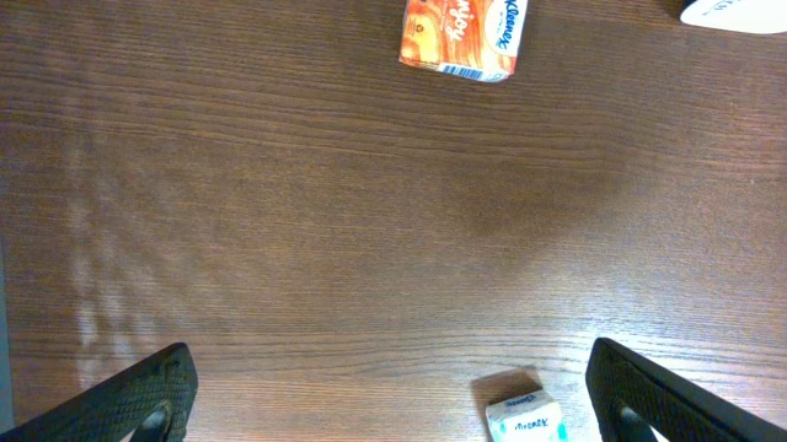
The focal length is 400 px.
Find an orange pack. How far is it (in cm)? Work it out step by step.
Location: (462, 32)
Edge pixels: (403, 28), (519, 42)
Span in the image = √((519 − 403)² + (42 − 28)²) = 117 px
Physical span ≈ 7.4 cm
Depth = focal length × physical span ÷ span in the image = 400 × 7.4 ÷ 117 = 25.3 cm
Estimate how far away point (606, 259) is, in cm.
31.0
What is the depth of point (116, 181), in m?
0.271
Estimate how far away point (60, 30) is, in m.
0.254
